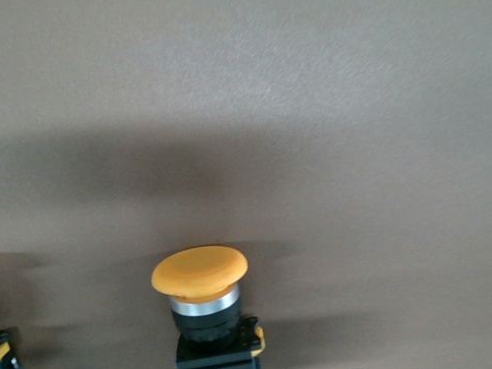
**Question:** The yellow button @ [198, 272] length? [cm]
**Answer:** around 4.0 cm

